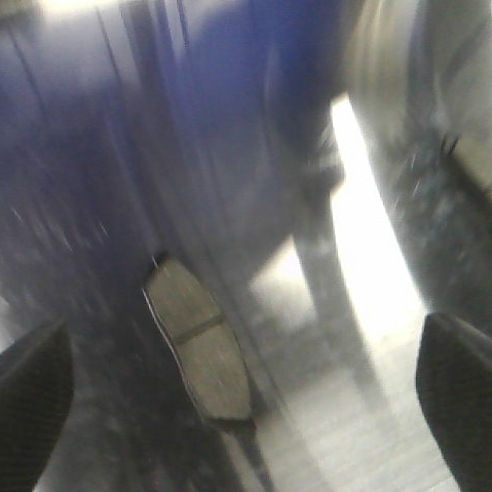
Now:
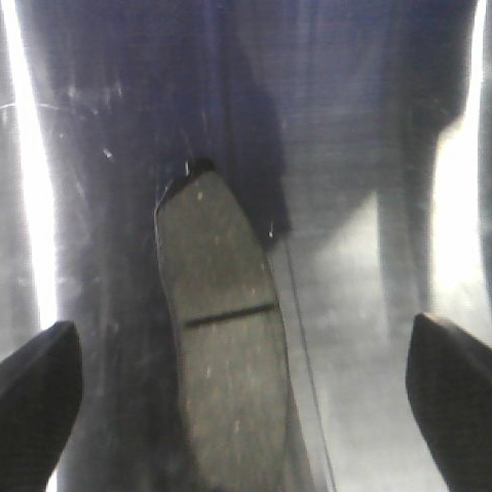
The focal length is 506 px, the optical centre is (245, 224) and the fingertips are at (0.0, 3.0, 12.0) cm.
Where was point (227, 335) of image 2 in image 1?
[202, 339]
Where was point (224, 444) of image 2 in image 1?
[216, 393]
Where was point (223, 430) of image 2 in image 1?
[213, 386]
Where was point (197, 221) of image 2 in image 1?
[170, 287]
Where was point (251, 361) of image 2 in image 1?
[219, 349]
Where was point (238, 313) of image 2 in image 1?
[205, 327]
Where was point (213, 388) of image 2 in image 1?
[201, 368]
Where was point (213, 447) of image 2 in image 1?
[210, 397]
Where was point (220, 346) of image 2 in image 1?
[200, 346]
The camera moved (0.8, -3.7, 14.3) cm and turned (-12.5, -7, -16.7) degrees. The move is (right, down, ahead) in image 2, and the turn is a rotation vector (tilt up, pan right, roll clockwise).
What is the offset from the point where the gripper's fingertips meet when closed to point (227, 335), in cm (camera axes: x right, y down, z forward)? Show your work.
Match in image 1: (202, 339)
Lens distortion: small
Corrected for the turn = (202, 339) rotated by (12.5, 7, 16.7) degrees = (249, 220)
Parallax in y = 220 - 335 = -115 px
Pixels from centre = 220 - 224 = -4 px
Depth = (focal length * move down - pixels from centre * move ahead) / parallax = (506 * (-3.7) - (-4) * 14.3) / (-115) = (-1872.2 - (-57.2)) / (-115) = -1815 / (-115) = 15.8 cm
Right of the camera = (x - centre x) * depth / focal length = (227 - 245) * 15.8 / 506 = -0.6 cm
Down from the camera = (y - centre y) * depth / focal length = (335 - 224) * 15.8 / 506 = 3.5 cm
From the fingertips = (right, down, depth) - fingertips = (-0.6, 3.5, 15.8) - (0.0, 3.0, 12.0) = (-0.6, 0.5, 3.8) cm
Between the fingers? no
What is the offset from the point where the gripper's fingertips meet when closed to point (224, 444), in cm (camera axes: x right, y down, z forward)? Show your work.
Match in image 1: (216, 393)
Lens distortion: small
Corrected for the turn = (216, 393) rotated by (12.5, 7, 16.7) degrees = (248, 272)
Parallax in y = 272 - 444 = -172 px
Pixels from centre = 272 - 224 = 48 px
Depth = (focal length * move down - pixels from centre * move ahead) / parallax = (506 * (-3.7) - 48 * 14.3) / (-172) = (-1872.2 - 686.4) / (-172) = -2558.6 / (-172) = 14.9 cm
Right of the camera = (x - centre x) * depth / focal length = (224 - 245) * 14.9 / 506 = -0.6 cm
Down from the camera = (y - centre y) * depth / focal length = (444 - 224) * 14.9 / 506 = 6.5 cm
From the fingertips = (right, down, depth) - fingertips = (-0.6, 6.5, 14.9) - (0.0, 3.0, 12.0) = (-0.6, 3.5, 2.9) cm
Between the fingers? no
